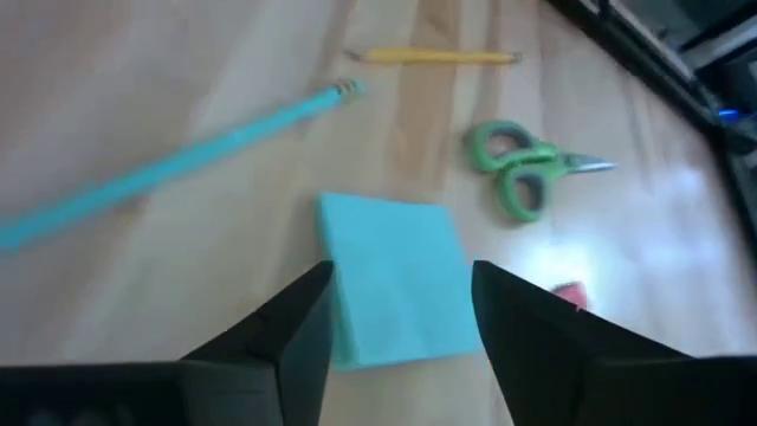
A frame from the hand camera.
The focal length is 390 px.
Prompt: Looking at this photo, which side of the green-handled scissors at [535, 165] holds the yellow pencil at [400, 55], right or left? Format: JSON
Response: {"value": "left"}

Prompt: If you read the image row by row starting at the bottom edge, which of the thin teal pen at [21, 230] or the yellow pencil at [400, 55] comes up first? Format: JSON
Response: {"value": "the thin teal pen"}

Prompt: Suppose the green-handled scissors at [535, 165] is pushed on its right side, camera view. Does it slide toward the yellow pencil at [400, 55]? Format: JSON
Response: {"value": "yes"}

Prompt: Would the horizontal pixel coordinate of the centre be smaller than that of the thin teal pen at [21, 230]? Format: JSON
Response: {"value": "no"}

